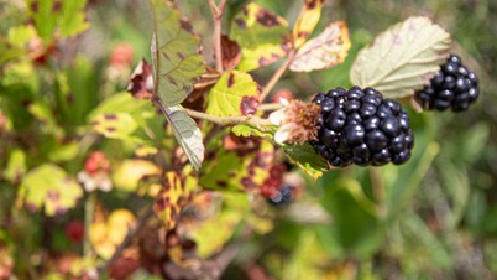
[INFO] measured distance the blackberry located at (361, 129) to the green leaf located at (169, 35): 0.05 metres
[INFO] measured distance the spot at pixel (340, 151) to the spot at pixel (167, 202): 0.05 metres
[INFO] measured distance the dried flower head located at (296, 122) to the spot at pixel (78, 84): 0.13 metres
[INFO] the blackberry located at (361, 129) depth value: 0.23 metres
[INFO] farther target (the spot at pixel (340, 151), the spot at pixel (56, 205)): the spot at pixel (56, 205)
